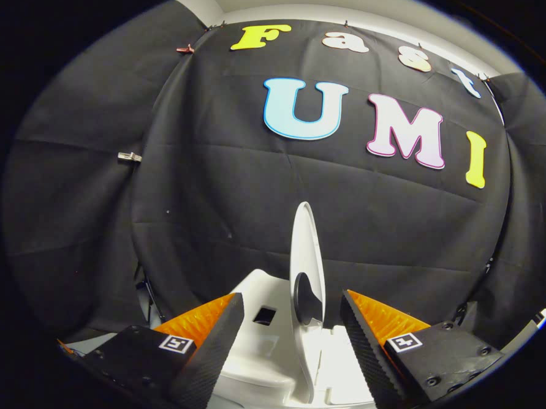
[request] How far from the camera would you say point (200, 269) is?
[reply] 86.5 centimeters
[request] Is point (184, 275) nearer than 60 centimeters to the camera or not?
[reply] no
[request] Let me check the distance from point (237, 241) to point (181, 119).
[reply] 74.1 centimeters
